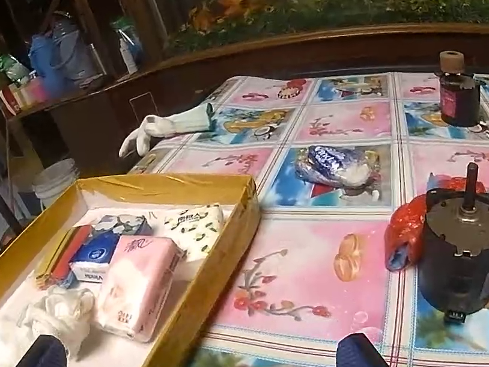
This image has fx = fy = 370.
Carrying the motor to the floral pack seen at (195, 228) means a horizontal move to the left in the frame.
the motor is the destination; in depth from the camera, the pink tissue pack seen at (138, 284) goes closer
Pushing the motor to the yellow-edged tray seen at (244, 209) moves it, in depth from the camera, farther
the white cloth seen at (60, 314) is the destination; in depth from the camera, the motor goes farther
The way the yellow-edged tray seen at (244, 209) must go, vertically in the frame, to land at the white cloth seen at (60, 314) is down.
